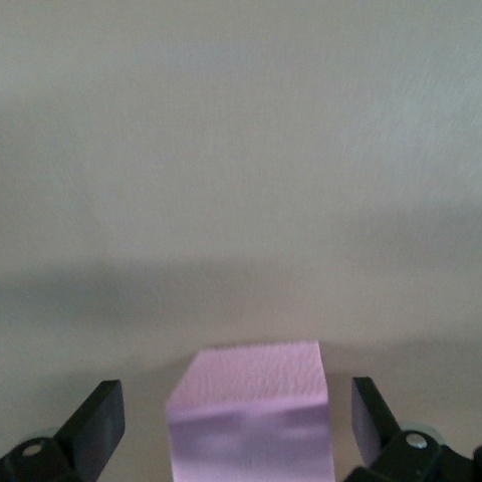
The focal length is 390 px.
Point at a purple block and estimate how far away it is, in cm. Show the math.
Pixel: (247, 409)
Opposite edges: (168, 422), (329, 410)
Apparent size = sqrt((329 - 168)^2 + (422 - 410)^2) = 161 px
True size: about 5.8 cm
Distance = focal length * true size / apparent size = 390 * 5.8 / 161 = 14.0 cm
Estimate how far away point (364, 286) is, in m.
0.190
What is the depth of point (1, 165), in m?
0.197
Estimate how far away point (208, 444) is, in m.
0.138
